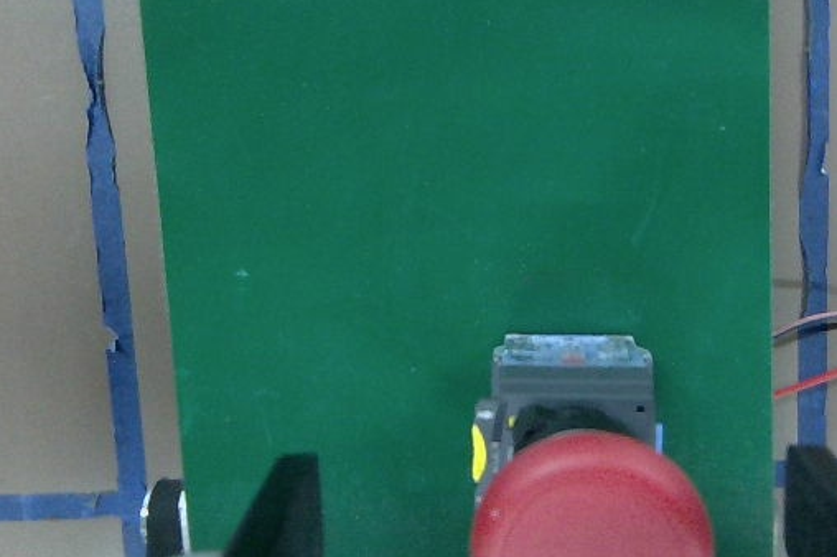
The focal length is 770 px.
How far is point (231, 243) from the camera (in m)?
0.18
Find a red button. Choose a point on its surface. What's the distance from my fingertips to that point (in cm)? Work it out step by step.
Where the fingertips would meet: pixel (547, 467), depth ≈ 16.0 cm
Red button: pixel (589, 508), depth ≈ 13.9 cm
Ahead = object depth − fingertip depth = 13.9 − 16.0 = -2.1 cm
Right of the fingertips ≈ 0.6 cm
Down from the fingertips ≈ 0.0 cm
Total distance = √(ahead² + right² + down²) = √((-2.1)² + 0.6² + 0.0²) = 2.2 cm
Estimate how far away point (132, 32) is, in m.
0.25
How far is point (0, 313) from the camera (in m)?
0.26
